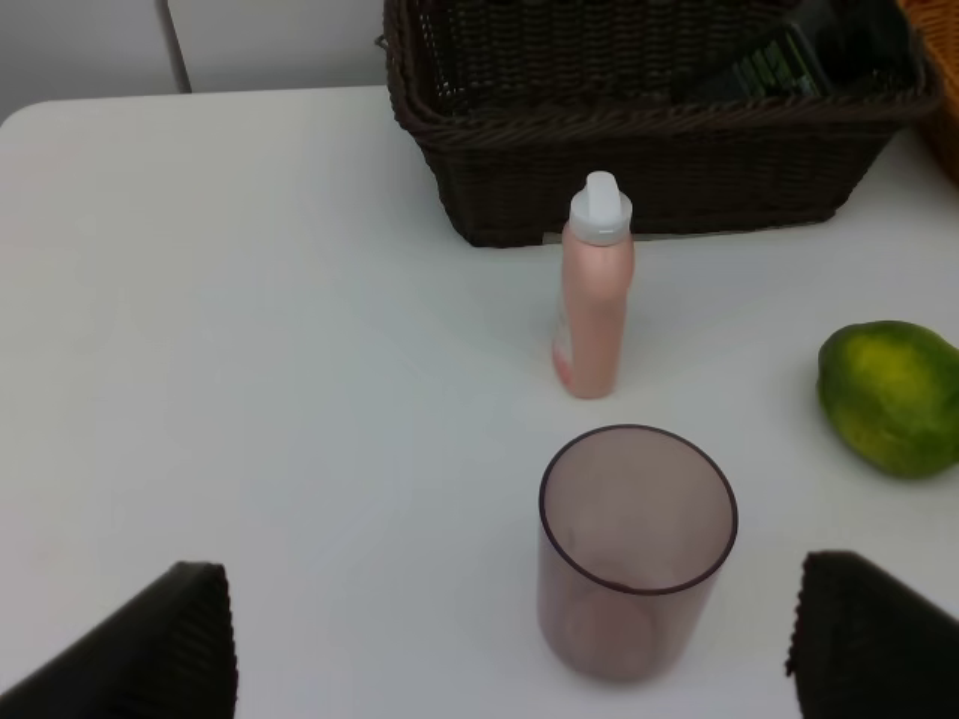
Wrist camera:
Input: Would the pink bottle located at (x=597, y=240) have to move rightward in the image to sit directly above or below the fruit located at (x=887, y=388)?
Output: Yes
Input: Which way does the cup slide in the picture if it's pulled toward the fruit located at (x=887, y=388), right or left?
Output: Right
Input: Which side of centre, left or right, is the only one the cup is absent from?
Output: Left
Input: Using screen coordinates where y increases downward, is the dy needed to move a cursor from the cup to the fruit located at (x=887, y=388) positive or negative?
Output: Negative
